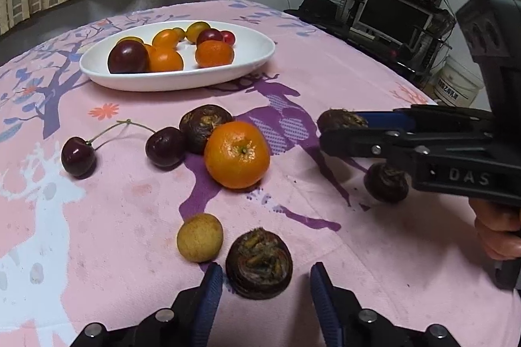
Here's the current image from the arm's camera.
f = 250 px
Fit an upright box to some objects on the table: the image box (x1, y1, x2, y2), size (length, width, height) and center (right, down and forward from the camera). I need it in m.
1. dark red cherry: [145, 126, 186, 169], [0.026, 0.020, 0.021], [-0.064, -0.017, 0.159] m

